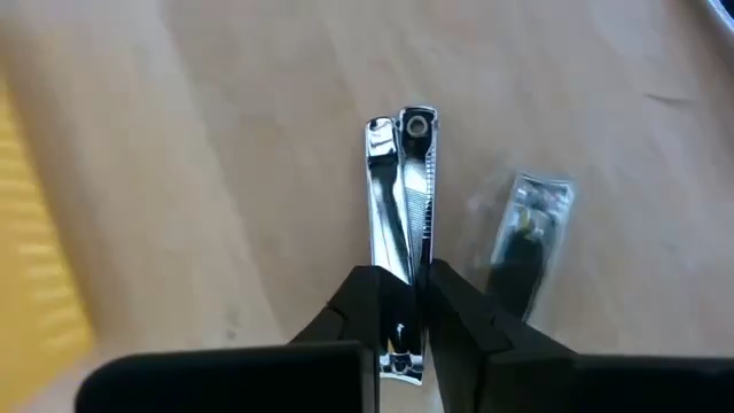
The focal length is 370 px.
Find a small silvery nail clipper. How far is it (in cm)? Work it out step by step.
Location: (401, 137)
Opposite edges: (401, 109), (401, 379)
Span in the image = 379 - 109 = 270 px
True span: about 6.3 cm
Distance = focal length * true span / span in the image = 370 * 6.3 / 270 = 8.6 cm
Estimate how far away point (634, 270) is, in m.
0.09
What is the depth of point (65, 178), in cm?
9.1
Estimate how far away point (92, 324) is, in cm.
9.5
